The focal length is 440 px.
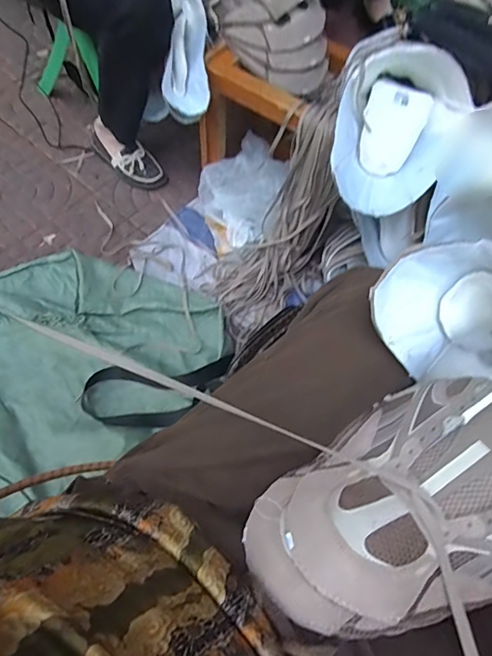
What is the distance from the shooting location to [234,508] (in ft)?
1.197

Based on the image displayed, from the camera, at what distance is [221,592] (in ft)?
0.922

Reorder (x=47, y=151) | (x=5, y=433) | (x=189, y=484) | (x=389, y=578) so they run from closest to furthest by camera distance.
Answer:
1. (x=389, y=578)
2. (x=189, y=484)
3. (x=5, y=433)
4. (x=47, y=151)

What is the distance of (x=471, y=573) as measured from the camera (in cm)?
31.3

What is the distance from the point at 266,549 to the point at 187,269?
0.733 m

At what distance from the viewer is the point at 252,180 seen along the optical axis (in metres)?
0.914

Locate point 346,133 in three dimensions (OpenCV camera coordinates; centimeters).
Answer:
(14.3, -27.6, 62.9)

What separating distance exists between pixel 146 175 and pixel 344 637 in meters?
1.002

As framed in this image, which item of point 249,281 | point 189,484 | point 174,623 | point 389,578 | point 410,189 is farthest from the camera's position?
point 249,281

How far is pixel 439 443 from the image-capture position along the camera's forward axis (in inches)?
13.40

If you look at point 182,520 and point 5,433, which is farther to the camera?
point 5,433

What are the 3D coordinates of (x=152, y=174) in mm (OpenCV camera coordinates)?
(-225, -369, 1068)

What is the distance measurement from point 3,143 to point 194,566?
1.179m

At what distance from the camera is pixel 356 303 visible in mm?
425

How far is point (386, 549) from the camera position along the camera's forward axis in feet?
0.959

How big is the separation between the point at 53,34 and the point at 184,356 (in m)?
0.913

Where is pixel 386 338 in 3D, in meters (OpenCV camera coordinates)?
(0.122, 0.009, 0.386)

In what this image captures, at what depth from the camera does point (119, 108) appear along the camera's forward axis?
0.962 metres

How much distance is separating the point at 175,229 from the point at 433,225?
731mm

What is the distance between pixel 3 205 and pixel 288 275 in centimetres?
69.1

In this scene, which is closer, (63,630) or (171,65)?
(63,630)

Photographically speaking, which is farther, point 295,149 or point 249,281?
point 249,281

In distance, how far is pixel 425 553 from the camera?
302mm
